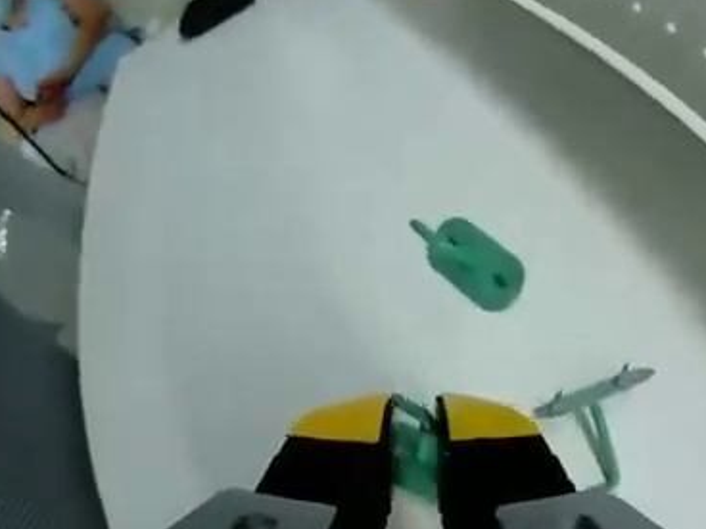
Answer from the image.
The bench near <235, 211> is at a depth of 8.8 inches.
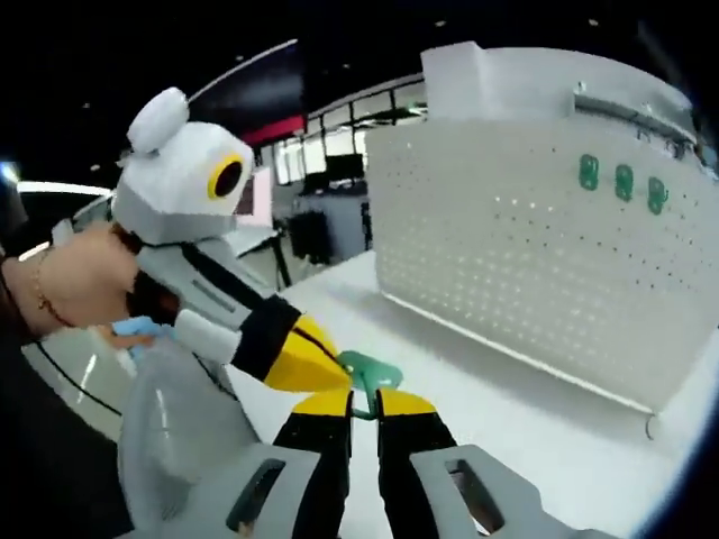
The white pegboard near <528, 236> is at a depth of 10.3 inches.
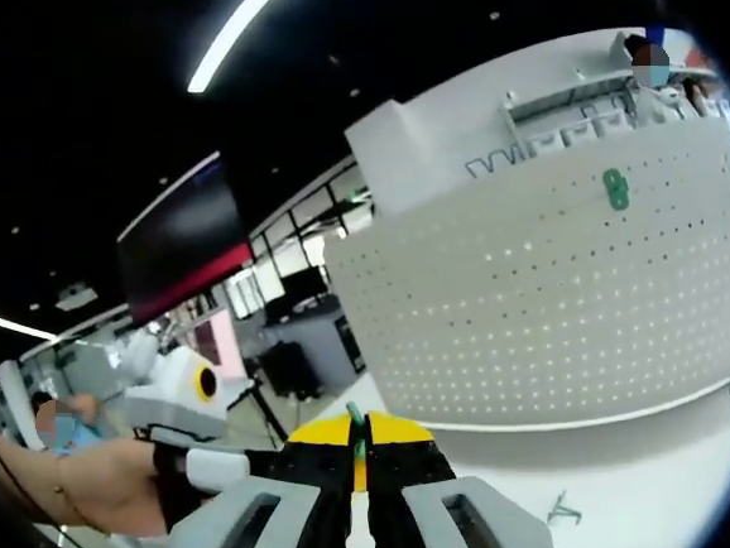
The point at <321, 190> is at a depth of 167.7 inches.
